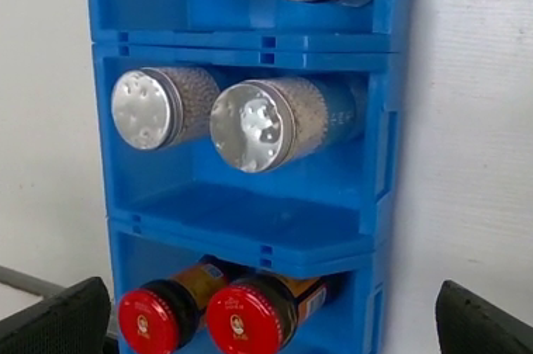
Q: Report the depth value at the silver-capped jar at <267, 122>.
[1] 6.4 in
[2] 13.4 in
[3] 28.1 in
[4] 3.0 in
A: 2
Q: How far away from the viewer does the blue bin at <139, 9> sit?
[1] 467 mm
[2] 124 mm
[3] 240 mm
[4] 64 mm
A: 1
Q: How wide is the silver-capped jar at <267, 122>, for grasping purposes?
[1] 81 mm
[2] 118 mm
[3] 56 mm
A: 3
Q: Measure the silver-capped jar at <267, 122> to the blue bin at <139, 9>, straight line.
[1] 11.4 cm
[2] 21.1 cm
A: 2
